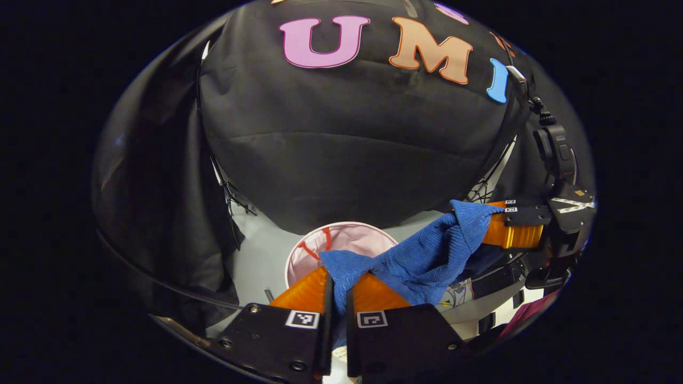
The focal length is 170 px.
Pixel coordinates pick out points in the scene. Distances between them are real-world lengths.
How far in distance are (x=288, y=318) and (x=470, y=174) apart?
2.685 feet

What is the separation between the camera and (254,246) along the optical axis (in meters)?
0.615

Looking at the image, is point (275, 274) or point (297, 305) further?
point (275, 274)

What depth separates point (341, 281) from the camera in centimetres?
10.3

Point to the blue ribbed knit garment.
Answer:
[422, 256]

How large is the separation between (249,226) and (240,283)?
0.947 ft

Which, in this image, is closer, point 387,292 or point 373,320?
point 373,320

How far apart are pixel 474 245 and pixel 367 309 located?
0.104 metres

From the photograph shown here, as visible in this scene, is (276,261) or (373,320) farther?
(276,261)

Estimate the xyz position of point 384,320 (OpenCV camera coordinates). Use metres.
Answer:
(0.020, 0.066, 0.056)

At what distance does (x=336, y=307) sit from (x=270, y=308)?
0.042 m

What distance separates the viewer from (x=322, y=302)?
0.267 feet

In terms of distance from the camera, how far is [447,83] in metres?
0.332

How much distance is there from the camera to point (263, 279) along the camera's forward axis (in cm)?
52.7

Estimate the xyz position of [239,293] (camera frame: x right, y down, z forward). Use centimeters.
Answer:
(-38.5, 42.4, 45.3)

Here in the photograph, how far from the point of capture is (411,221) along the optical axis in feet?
2.562

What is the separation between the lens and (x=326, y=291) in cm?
9.3

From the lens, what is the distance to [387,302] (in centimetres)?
8.0
